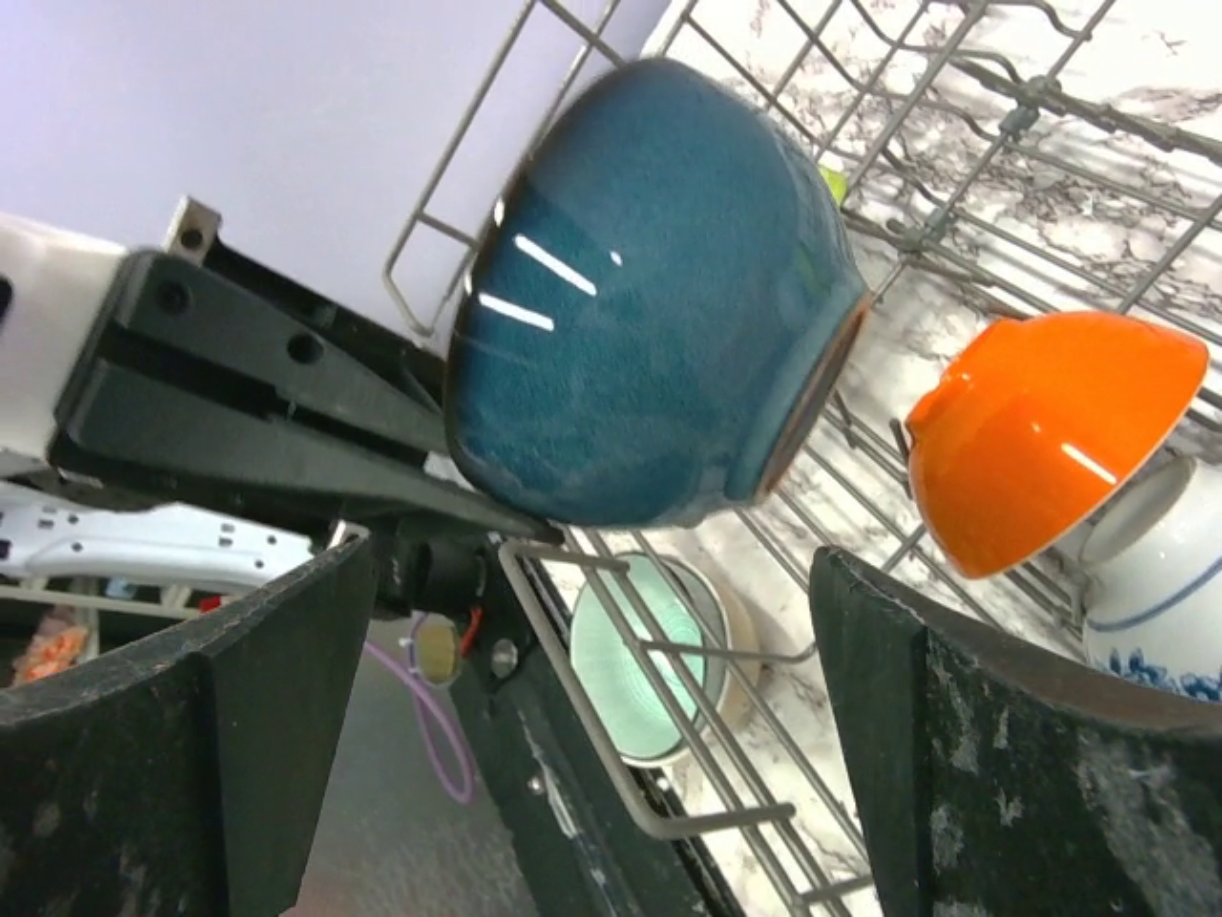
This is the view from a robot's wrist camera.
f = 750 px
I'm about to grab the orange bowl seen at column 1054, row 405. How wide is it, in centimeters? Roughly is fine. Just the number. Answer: 10
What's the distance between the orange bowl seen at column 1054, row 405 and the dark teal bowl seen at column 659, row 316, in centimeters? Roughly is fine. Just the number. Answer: 17
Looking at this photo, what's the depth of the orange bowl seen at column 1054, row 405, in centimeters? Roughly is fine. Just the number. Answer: 25
